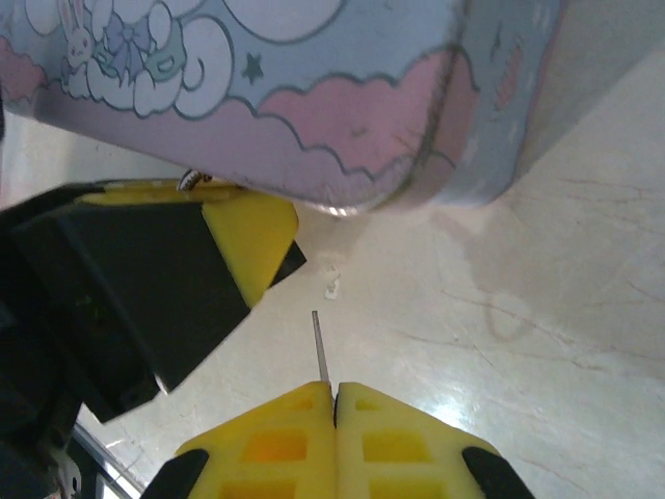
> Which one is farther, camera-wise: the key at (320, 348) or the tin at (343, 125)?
The key
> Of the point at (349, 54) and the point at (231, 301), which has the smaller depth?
The point at (349, 54)
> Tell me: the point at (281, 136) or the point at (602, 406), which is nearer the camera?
The point at (281, 136)
